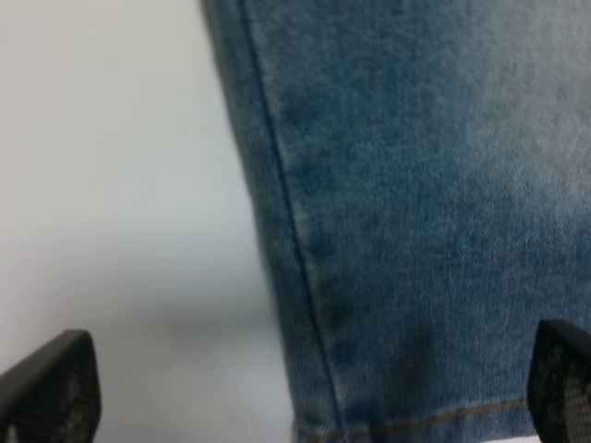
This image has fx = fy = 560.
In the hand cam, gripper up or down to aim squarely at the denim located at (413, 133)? Up
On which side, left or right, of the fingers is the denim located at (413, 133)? Right
